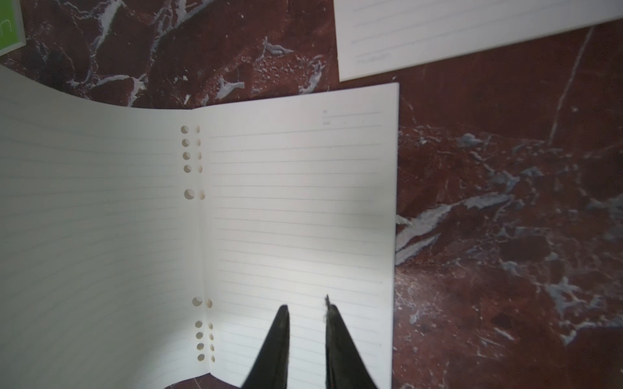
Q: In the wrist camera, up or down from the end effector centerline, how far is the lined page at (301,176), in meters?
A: up by 0.029
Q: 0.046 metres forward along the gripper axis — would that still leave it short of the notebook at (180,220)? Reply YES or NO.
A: YES
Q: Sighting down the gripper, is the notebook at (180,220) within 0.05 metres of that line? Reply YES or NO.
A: NO
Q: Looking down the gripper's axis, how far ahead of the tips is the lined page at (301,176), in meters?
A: 0.078
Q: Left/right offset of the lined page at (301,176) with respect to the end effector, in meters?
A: left by 0.004
